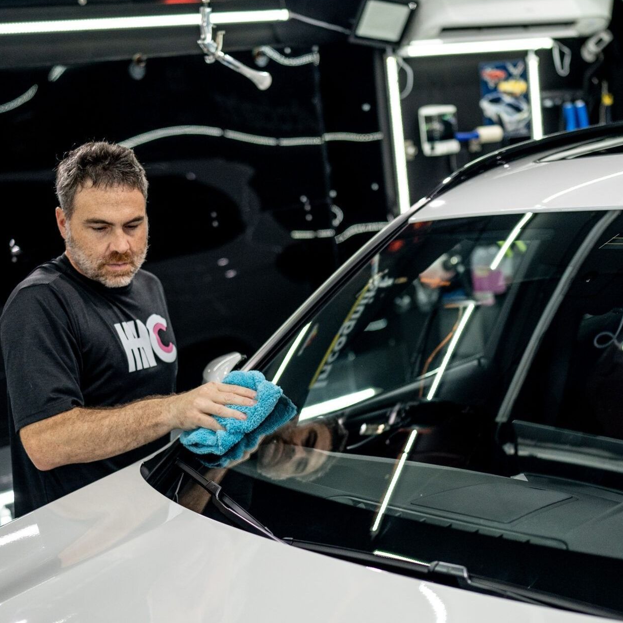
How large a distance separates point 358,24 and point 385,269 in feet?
8.72

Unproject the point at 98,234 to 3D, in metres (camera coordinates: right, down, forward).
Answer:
(-0.49, -0.18, 2.13)

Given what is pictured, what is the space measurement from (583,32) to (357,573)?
180 inches

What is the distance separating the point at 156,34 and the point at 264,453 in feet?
8.79

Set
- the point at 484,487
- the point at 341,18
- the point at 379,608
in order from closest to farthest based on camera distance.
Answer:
the point at 379,608
the point at 484,487
the point at 341,18

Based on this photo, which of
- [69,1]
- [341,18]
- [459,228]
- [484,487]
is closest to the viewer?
[484,487]

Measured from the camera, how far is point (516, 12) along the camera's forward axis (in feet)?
15.7

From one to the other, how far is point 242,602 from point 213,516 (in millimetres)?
274

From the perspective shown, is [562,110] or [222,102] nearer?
[222,102]

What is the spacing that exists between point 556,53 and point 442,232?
12.6 ft

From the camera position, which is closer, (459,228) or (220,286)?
(459,228)

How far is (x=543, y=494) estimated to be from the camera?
5.34 ft

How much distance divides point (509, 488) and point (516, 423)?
0.50m

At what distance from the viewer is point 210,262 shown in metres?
4.18

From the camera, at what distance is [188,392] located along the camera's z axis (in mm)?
1779

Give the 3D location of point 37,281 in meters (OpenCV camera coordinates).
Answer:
(-0.61, -0.07, 2.07)

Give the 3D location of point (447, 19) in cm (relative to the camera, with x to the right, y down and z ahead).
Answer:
(67, -143, 456)

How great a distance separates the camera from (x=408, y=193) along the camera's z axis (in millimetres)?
5128

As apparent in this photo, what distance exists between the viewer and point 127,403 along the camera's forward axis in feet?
7.10

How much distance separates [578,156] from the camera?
1.96m

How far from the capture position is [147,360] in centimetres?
224

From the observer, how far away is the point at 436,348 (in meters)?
2.73

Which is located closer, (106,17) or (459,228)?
(459,228)
